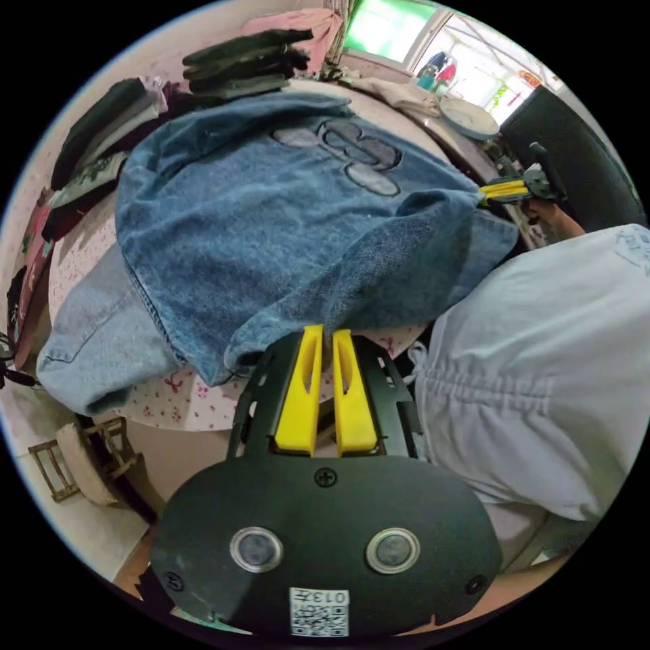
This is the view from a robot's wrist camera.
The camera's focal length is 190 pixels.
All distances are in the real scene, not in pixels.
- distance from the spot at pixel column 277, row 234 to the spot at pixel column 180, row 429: 27cm
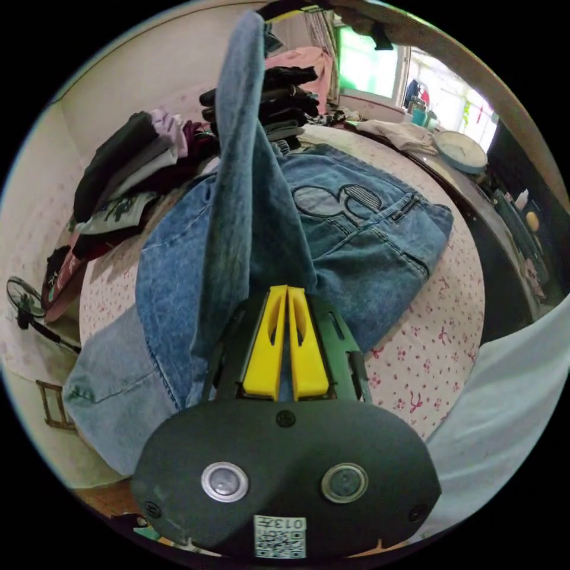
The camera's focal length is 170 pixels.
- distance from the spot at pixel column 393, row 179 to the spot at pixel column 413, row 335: 38cm
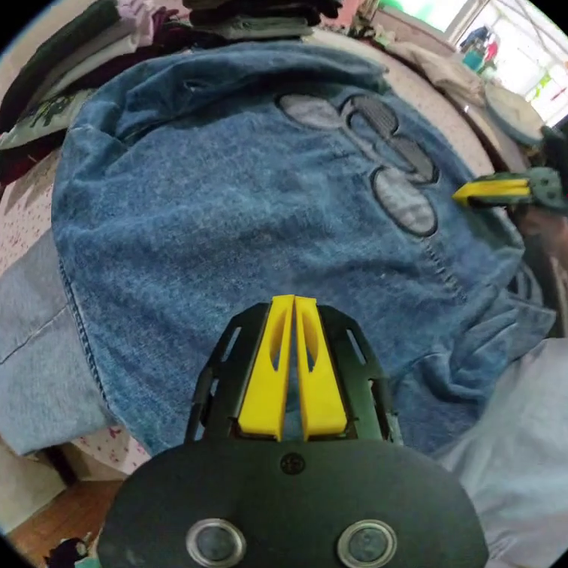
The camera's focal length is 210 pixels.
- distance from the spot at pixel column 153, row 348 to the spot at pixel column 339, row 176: 26cm
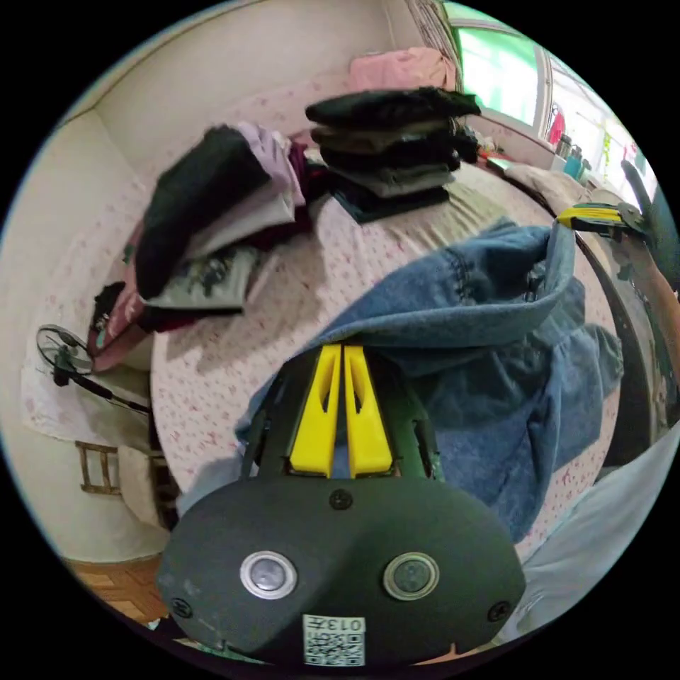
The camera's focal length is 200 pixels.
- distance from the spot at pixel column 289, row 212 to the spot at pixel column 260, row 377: 28cm
